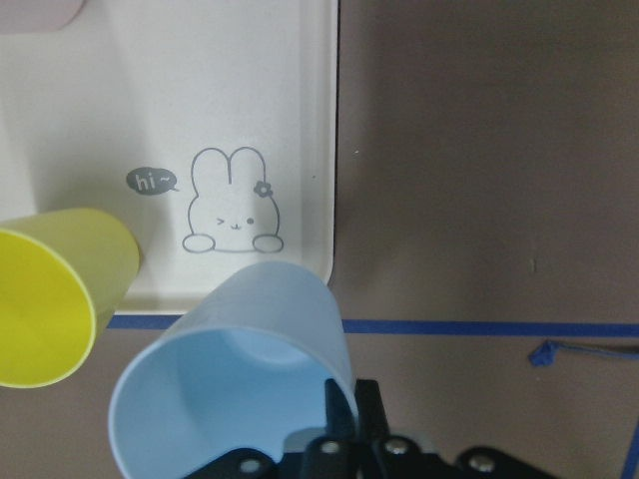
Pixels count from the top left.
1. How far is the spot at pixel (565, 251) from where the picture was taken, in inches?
12.1 in
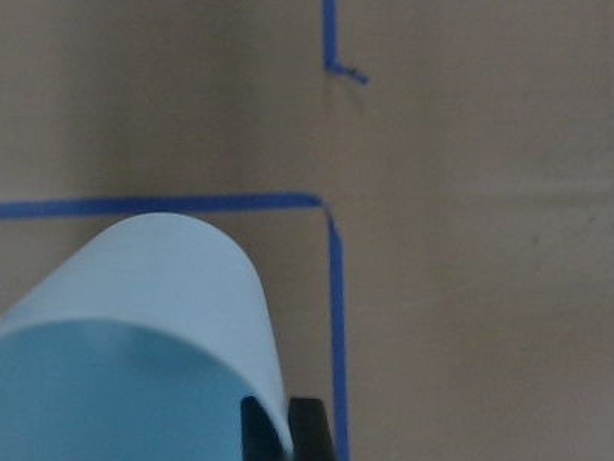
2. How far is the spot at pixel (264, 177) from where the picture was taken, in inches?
17.8 in
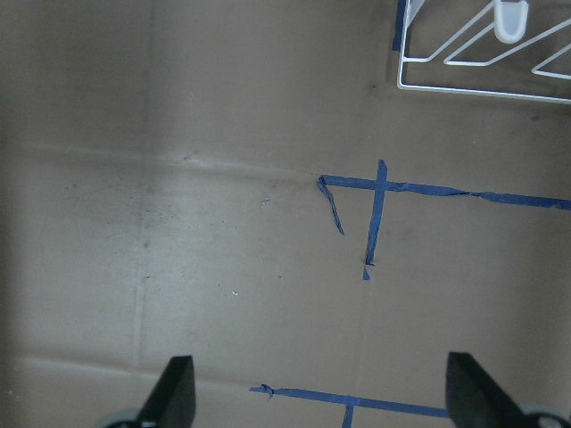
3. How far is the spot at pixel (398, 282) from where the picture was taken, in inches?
17.3 in
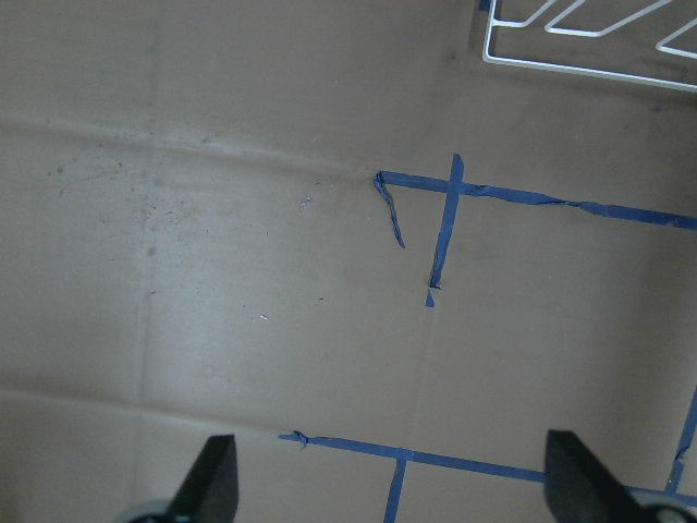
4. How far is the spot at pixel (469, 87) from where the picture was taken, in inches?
15.6 in
